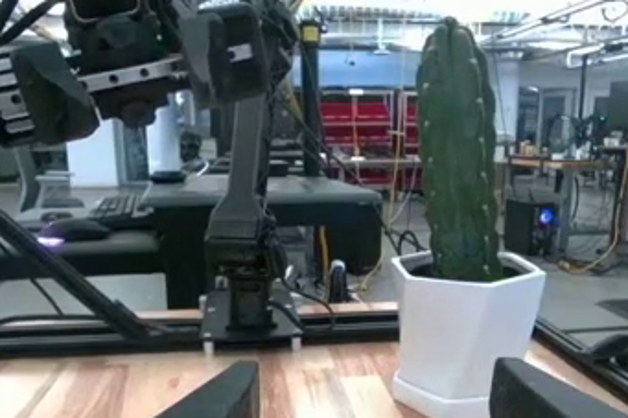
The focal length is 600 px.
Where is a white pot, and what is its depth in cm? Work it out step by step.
Position in the image: (468, 319)
Edge pixels: (400, 337), (531, 337)
Apparent size = 531 - 400 = 131 px
Physical size: about 13.1 cm
Depth = focal length * physical size / apparent size = 600 * 13.1 / 131 = 60.0 cm
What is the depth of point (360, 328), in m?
0.827
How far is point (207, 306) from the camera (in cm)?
86.4
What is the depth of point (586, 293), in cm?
384.2
